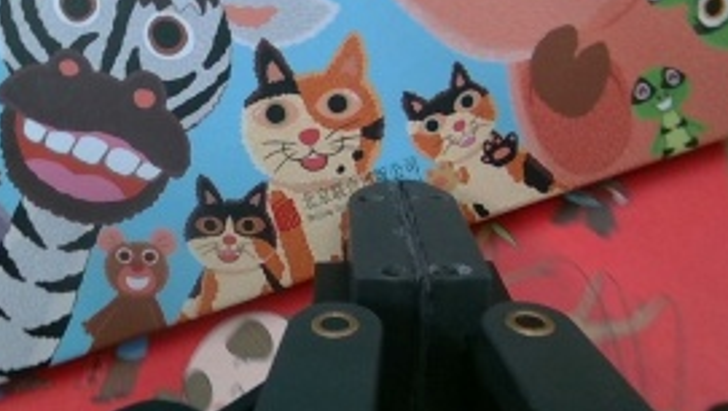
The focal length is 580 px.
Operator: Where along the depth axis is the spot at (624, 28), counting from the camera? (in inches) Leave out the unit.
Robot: 3.9
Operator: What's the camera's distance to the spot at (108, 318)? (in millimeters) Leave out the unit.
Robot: 105
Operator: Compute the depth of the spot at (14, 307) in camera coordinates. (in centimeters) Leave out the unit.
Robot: 10.2
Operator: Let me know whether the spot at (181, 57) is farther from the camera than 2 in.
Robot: yes
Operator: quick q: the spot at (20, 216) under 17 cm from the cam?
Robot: yes
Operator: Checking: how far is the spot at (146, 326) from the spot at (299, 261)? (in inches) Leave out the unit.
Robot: 1.2
